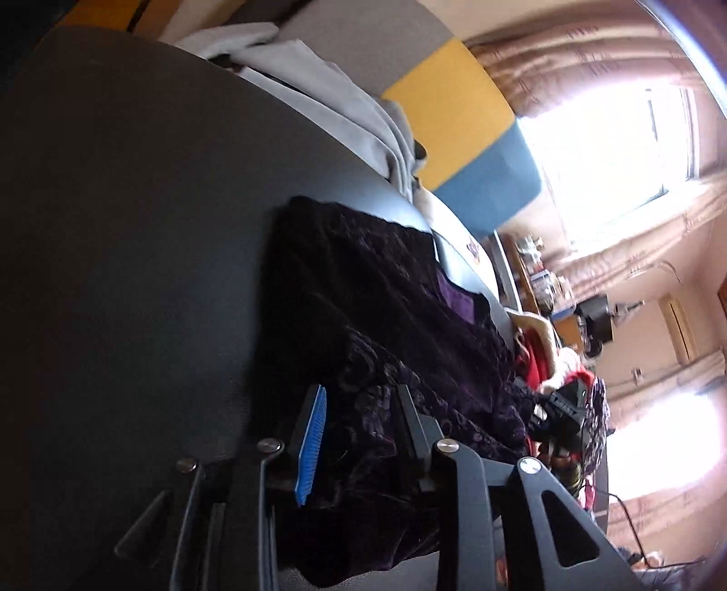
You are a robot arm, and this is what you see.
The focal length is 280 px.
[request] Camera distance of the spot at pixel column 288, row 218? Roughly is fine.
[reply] Around 20 centimetres
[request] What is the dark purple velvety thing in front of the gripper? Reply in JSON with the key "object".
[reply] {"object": "garment"}
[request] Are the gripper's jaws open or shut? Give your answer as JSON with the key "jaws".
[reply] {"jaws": "open"}
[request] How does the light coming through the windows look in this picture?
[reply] Very bright and overexposed
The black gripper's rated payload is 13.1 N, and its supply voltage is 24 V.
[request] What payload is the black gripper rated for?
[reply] The black gripper is rated for a payload of 13.1 N.
